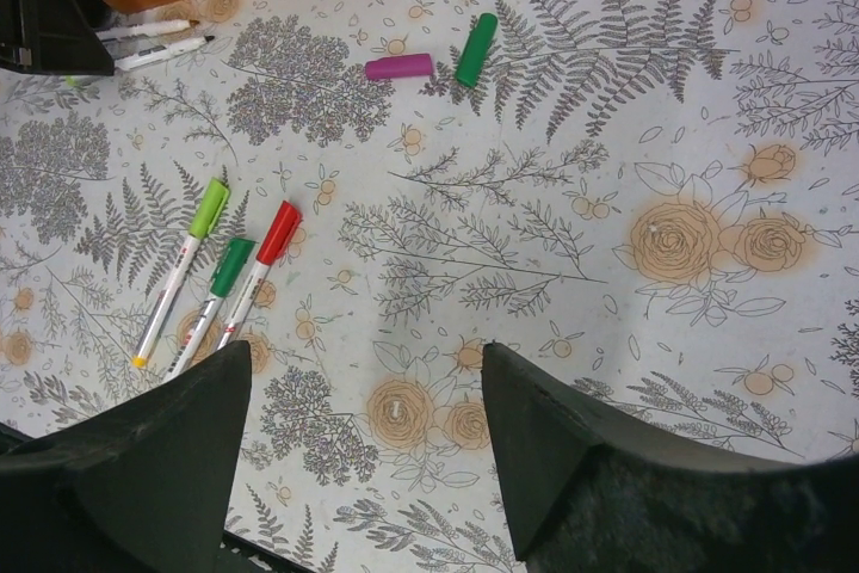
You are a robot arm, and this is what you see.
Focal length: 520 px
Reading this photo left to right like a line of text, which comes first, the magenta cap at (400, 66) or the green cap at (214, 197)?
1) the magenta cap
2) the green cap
2
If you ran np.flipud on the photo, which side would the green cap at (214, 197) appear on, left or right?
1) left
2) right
1
